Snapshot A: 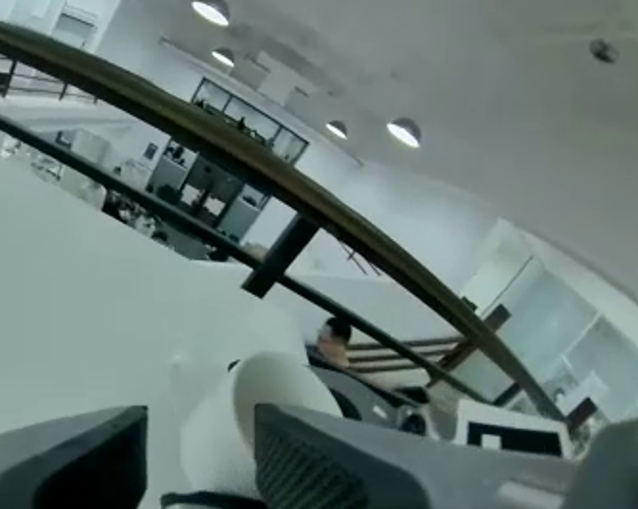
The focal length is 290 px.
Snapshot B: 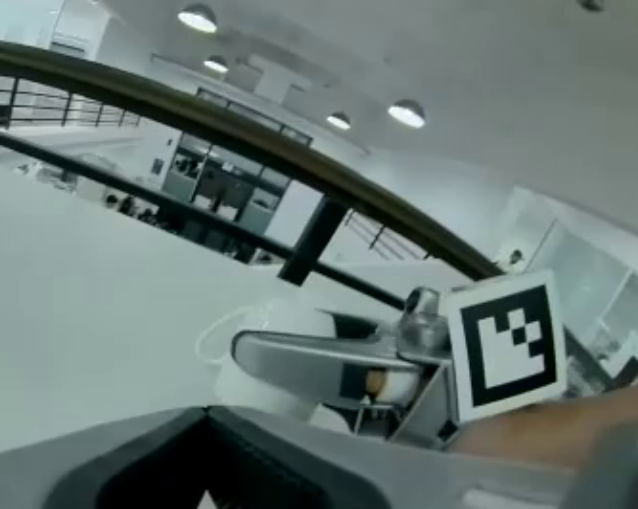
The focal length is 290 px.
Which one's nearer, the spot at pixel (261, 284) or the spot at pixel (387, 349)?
the spot at pixel (387, 349)
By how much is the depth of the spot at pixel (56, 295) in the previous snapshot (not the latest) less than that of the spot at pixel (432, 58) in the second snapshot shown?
348.0 cm
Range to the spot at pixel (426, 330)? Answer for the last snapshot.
17.4 cm
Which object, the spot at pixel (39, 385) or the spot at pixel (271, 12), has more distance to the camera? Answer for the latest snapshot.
the spot at pixel (271, 12)
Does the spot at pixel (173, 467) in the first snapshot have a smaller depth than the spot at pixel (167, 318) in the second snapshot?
yes
